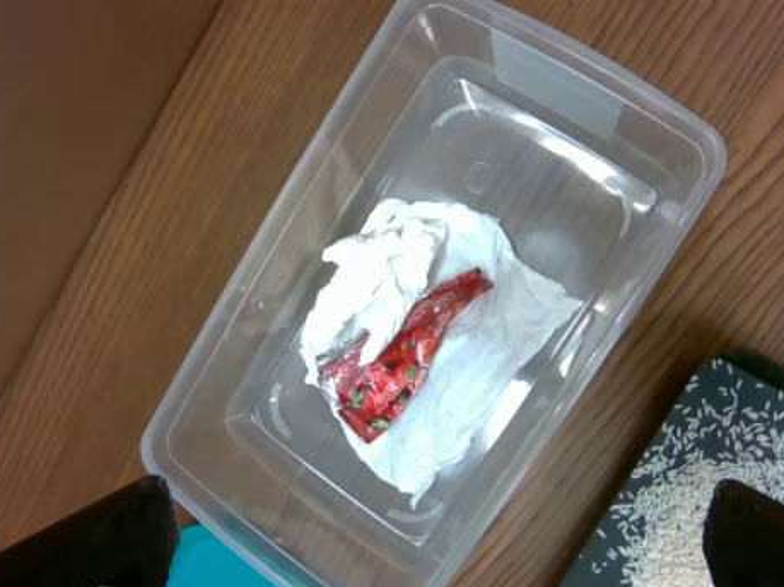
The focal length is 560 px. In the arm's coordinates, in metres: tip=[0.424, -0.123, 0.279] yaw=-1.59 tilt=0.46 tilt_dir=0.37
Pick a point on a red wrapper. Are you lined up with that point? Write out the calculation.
Red wrapper: at (376, 386)
Spot straight below the gripper: (515, 356)
Error right in the picture ≈ -0.092 m
Error up in the picture ≈ -0.022 m
Picture right, in the arm's axes = (cos(yaw), sin(yaw)) = (cos(-1.59), sin(-1.59)) = (-0.019, -1.000)
Picture up, in the arm's axes = (-sin(yaw), cos(yaw)) = (1.000, -0.019)
Move = error right · picture right + error up · picture up = -0.092 · (-0.019, -1.000) + (-0.022) · (1.000, -0.019) = (-0.020, 0.092) m
New position = tip + move = (0.424, -0.123) + (-0.020, 0.092) = (0.404, -0.031) m
Length of the move = √((-0.020)² + 0.092²) = 0.094 m
Lined up (within 0.02 m)? 0.094 ≥ 0.02, so no
